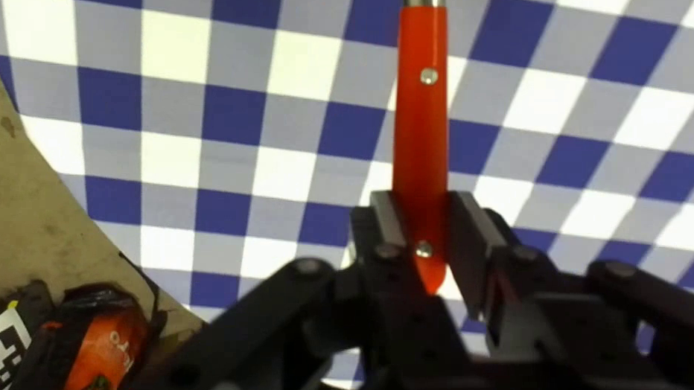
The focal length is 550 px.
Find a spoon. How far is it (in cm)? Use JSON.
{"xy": [421, 100], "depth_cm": 16.0}
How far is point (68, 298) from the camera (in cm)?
157.8
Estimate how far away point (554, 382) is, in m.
0.093
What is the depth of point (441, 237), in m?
0.163
